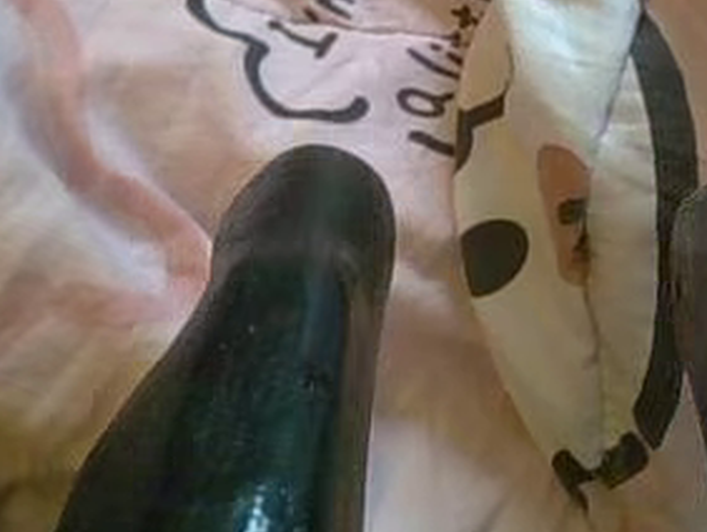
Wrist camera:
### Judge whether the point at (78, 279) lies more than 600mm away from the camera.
no

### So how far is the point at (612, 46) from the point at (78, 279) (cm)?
about 13.4cm

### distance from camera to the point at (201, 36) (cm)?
about 27.4cm

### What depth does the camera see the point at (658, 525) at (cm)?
about 25.7cm

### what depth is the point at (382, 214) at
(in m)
about 0.097m

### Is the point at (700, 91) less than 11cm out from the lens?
no

